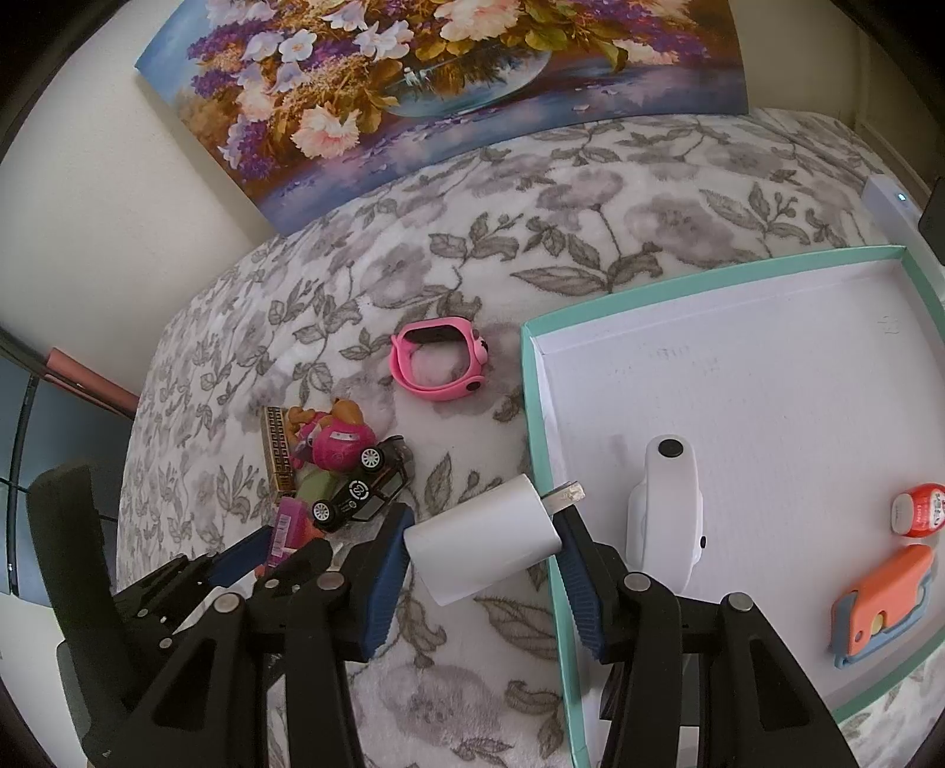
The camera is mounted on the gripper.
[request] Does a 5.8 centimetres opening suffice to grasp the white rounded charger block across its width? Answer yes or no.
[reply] yes
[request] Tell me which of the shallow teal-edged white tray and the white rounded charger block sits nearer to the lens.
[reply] white rounded charger block
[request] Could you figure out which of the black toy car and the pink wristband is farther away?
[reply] pink wristband
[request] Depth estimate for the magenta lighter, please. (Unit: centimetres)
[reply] 19.1
